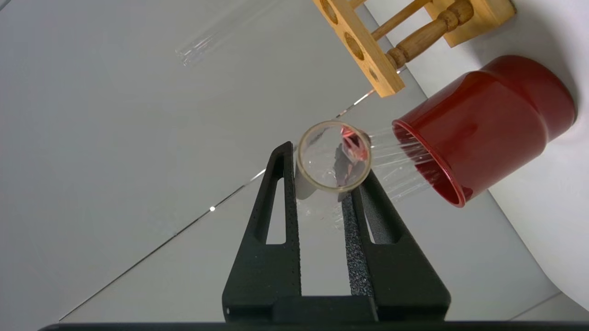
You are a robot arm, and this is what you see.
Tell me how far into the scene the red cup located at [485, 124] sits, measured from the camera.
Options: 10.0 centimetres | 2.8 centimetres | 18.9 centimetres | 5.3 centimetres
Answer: 18.9 centimetres
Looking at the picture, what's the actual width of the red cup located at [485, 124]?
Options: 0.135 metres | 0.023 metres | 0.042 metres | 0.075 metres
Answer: 0.075 metres
